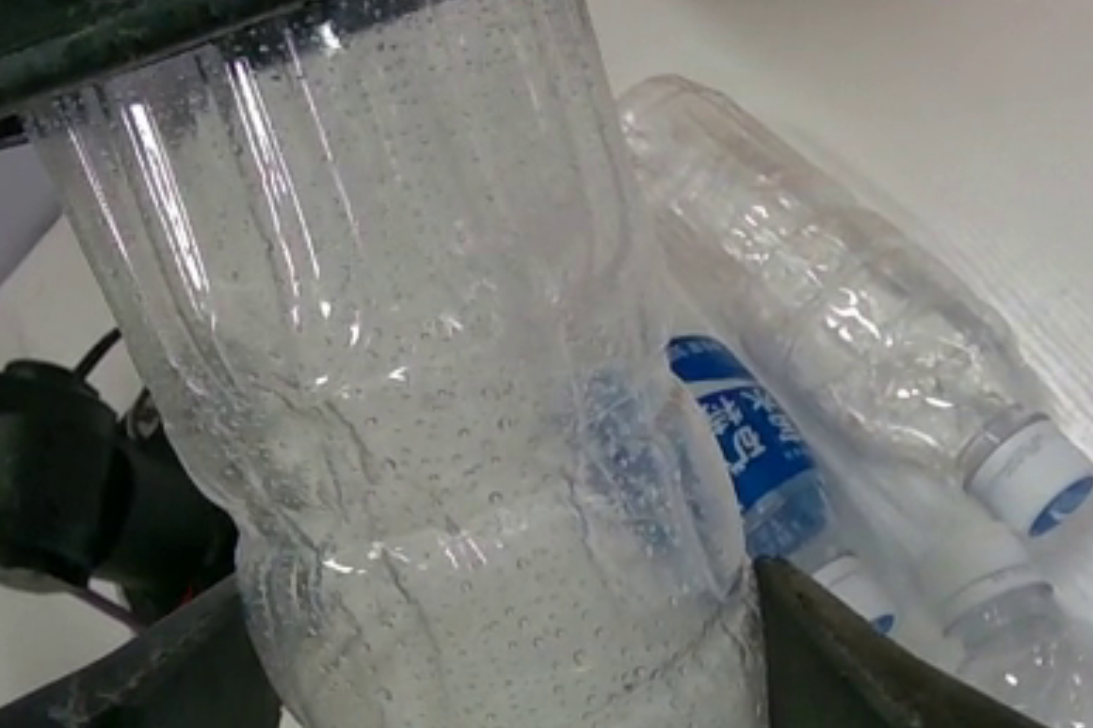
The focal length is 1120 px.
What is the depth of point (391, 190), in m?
0.102
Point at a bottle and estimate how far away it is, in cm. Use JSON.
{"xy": [845, 314], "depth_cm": 36.6}
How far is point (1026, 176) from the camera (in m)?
0.371
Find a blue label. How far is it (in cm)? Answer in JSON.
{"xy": [758, 435], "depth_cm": 34.2}
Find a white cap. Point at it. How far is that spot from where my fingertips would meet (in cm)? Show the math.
Where the fingertips would meet: pixel (519, 587), depth ≈ 14.9 cm
White cap: pixel (1035, 478), depth ≈ 31.2 cm
Forward = object depth - fingertip depth = 31.2 - 14.9 = 16.3 cm
Right of the fingertips ≈ 13.9 cm
Down from the fingertips ≈ -0.9 cm
Distance = √(forward² + right² + down²) = √(16.3² + 13.9² + (-0.9)²) = 21.4 cm
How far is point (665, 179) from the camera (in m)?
0.415
